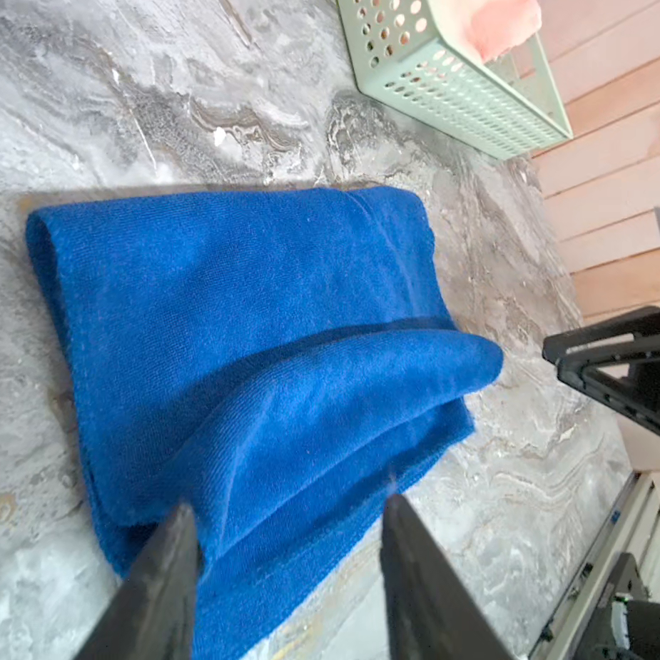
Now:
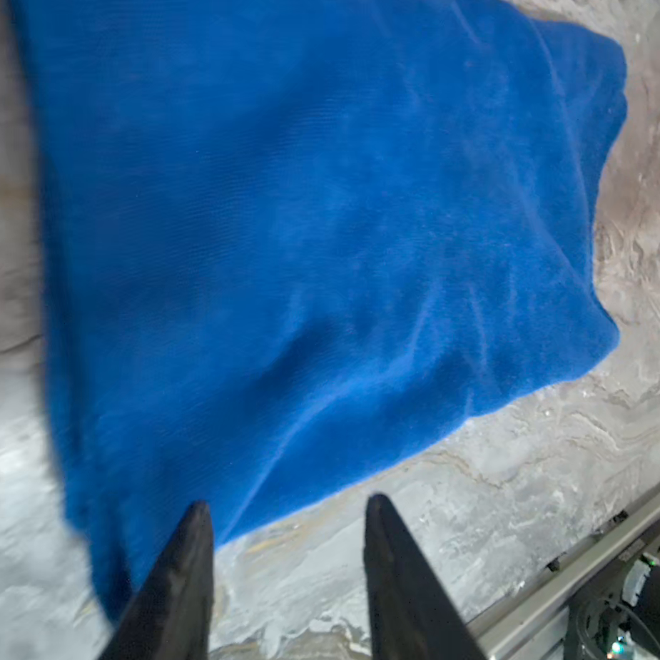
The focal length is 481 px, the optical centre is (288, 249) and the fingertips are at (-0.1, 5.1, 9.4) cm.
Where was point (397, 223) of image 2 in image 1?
[298, 332]
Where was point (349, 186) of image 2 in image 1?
[259, 311]
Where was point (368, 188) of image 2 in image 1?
[273, 311]
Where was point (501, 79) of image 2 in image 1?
[336, 223]
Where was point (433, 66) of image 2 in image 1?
[288, 225]
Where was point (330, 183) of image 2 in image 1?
[245, 310]
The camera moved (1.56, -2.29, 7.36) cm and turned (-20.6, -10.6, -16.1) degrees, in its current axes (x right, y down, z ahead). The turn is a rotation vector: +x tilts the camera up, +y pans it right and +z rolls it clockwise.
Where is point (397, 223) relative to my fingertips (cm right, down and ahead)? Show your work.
Same point in image 1: (298, 332)
Lens distortion: small, but non-square pixels can throw off triangulation
Estimated depth: about 17.3 cm
Right of the camera = (x - centre x) * depth / focal length = (397 - 288) * 17.3 / 481 = 3.9 cm
Down from the camera = (y - centre y) * depth / focal length = (223 - 249) * 17.3 / 481 = -0.9 cm
From the fingertips = (right, down, depth) - fingertips = (3.9, -0.9, 17.3) - (-0.1, 5.1, 9.4) = (4.0, -6.0, 7.9) cm
Between the fingers? no
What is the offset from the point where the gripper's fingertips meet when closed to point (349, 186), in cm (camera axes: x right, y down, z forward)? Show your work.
Same point in image 1: (259, 311)
Lens distortion: small, but non-square pixels can throw off triangulation
Estimated depth: about 15.8 cm
Right of the camera: about 2.0 cm
Down from the camera: about -1.9 cm
From the fingertips = (right, down, depth) - fingertips = (2.0, -1.9, 15.8) - (-0.1, 5.1, 9.4) = (2.1, -7.0, 6.4) cm
Between the fingers? no
